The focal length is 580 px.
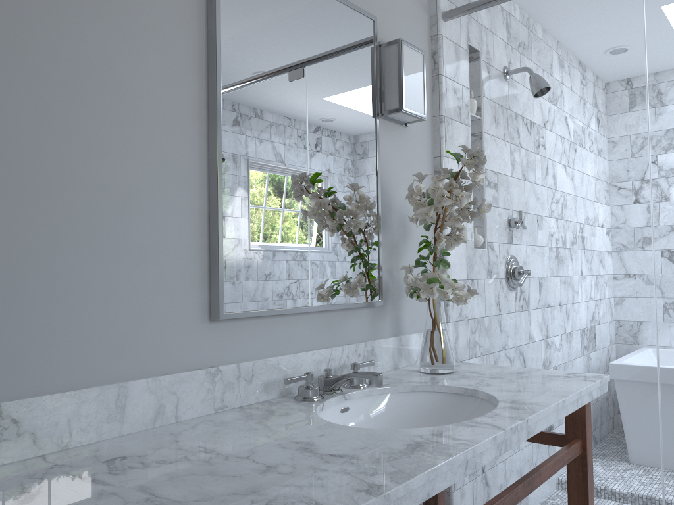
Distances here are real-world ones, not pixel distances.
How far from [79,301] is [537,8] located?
6398mm

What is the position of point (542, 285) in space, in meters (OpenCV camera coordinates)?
(1.83, 0.30, 5.21)

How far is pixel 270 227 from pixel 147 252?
36cm

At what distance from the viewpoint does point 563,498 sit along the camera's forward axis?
4.51 metres

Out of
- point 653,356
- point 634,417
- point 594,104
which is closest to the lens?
point 634,417

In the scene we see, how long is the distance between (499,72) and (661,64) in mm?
1794

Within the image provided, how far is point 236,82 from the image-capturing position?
1.48 m

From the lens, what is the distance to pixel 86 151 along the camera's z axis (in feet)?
3.92

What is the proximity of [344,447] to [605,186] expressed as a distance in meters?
5.94

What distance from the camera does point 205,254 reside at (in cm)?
142

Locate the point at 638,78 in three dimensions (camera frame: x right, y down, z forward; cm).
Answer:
(334, -193, 648)

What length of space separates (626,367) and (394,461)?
14.7ft

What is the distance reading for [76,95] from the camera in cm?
118

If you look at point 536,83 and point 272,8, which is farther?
point 536,83

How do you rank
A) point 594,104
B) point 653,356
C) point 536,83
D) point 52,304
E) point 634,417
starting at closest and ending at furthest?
point 52,304, point 634,417, point 653,356, point 536,83, point 594,104

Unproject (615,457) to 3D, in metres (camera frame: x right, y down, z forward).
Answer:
(2.28, 1.69, 4.79)

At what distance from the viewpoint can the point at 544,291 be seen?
5.19 metres

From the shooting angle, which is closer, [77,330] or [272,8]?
[77,330]

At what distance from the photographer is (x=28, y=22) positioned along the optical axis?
43.9 inches

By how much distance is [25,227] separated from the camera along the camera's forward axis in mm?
1095

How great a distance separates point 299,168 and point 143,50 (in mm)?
521

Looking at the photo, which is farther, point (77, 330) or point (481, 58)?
point (481, 58)

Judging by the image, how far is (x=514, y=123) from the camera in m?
5.85
